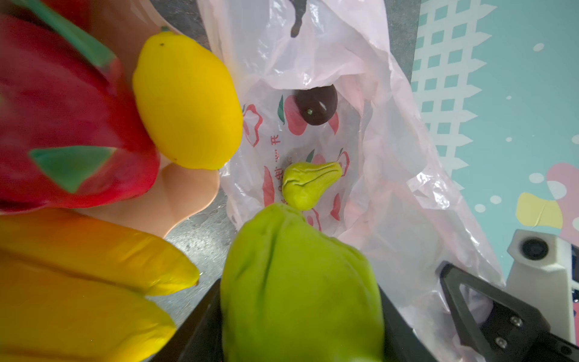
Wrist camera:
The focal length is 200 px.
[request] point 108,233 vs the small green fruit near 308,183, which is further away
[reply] The small green fruit near 308,183 lies farther out.
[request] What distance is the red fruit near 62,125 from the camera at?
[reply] Close to 97 mm.
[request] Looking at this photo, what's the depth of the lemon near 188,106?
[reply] Approximately 122 mm.
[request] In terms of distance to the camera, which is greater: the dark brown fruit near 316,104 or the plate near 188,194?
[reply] the dark brown fruit
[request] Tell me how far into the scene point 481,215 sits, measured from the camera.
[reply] 530 mm.
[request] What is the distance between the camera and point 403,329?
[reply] Its depth is about 64 mm.
